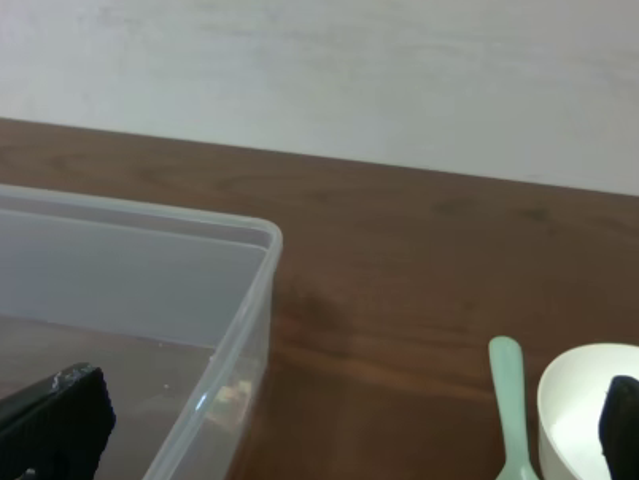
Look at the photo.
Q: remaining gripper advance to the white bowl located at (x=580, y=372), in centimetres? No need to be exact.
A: 16 centimetres
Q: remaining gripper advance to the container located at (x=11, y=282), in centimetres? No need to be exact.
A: 22 centimetres
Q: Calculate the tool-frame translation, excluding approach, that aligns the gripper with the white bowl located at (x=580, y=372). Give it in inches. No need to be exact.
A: right by 5 inches, then down by 5 inches
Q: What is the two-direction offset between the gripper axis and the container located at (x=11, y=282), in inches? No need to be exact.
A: left by 9 inches, then down by 4 inches
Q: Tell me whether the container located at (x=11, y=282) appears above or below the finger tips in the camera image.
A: above
